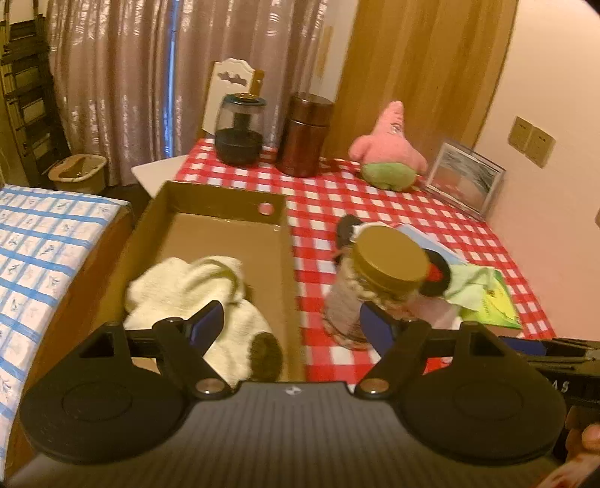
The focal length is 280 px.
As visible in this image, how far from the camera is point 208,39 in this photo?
1202 millimetres

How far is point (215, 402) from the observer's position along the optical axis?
2.10 inches

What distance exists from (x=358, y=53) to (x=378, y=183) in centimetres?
35.6

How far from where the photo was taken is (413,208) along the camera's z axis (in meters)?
0.658

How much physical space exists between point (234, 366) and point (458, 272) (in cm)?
33.8

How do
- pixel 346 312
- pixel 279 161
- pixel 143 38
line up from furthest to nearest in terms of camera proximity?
pixel 143 38 > pixel 279 161 > pixel 346 312

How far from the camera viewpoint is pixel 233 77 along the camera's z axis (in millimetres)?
1078

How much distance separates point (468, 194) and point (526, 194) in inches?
7.04

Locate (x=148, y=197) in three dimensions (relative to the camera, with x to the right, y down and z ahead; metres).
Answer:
(-0.951, -0.262, 1.661)

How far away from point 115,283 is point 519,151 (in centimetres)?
92.6

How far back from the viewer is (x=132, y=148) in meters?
1.572

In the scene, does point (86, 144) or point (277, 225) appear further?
point (86, 144)

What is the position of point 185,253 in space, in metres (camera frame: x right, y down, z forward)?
(-0.163, 0.025, 0.405)

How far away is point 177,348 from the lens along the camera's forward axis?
74mm

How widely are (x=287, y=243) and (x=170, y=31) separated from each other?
4.984 feet

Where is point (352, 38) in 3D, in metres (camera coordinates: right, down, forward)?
(0.155, -0.512, 0.578)

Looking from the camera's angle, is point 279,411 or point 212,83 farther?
point 212,83

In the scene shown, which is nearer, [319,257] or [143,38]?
[319,257]

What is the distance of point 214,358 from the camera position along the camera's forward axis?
0.880 ft

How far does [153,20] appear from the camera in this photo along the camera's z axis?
1044 mm

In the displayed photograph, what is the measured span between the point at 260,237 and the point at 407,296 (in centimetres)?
26.5

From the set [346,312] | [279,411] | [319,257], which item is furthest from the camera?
[319,257]

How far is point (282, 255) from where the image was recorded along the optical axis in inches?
16.77
